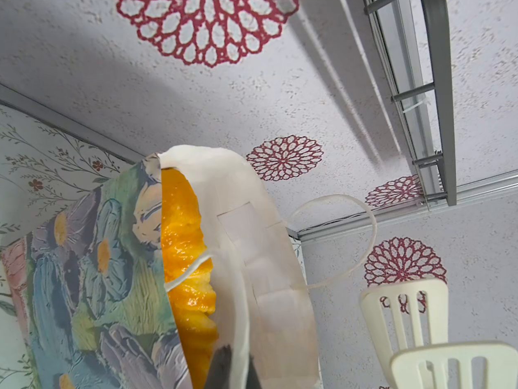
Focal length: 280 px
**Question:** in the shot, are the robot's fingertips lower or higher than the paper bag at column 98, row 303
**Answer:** lower

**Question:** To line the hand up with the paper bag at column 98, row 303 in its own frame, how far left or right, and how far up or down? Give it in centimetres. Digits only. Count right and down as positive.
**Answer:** -8.6, 4.2

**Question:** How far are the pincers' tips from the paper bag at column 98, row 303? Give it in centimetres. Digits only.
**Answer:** 11.7

